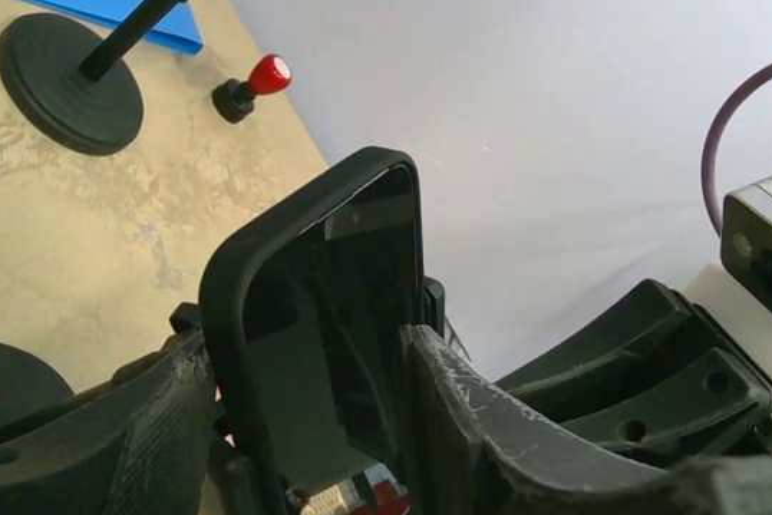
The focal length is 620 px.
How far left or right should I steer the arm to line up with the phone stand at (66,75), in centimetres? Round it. left 19 cm
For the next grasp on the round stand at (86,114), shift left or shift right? left
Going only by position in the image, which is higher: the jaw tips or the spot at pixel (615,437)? the jaw tips
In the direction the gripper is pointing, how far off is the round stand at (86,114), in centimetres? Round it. about 27 cm
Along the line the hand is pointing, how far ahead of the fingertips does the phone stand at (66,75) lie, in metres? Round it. about 0.29 m
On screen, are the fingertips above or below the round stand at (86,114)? below
